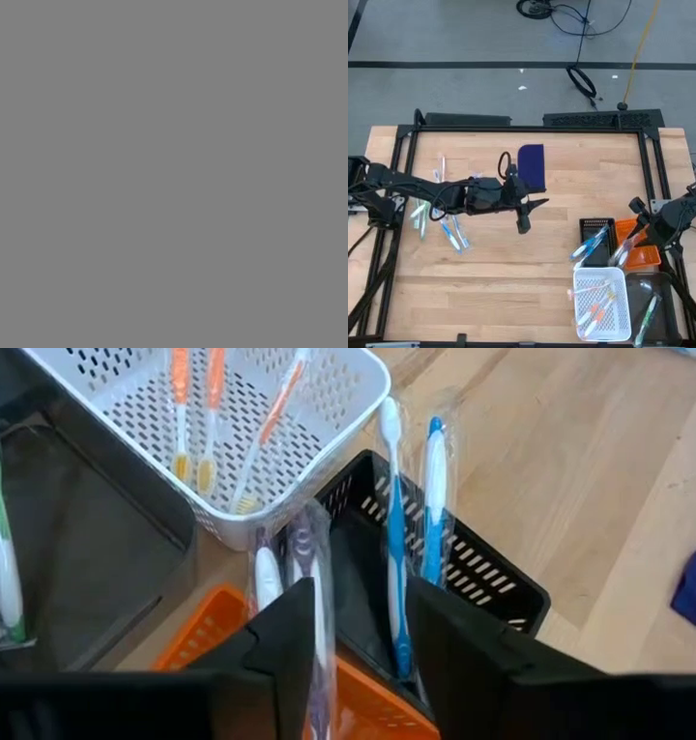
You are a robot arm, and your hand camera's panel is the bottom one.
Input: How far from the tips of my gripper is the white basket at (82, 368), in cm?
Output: About 27.6 centimeters
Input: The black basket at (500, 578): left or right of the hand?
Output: Right
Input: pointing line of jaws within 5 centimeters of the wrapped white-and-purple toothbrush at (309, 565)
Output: Yes
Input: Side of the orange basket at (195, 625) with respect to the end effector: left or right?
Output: Left
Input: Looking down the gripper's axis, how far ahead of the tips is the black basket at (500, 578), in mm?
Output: About 130 millimeters
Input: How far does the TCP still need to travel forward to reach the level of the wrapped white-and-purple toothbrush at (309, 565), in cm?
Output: About 8.4 centimeters
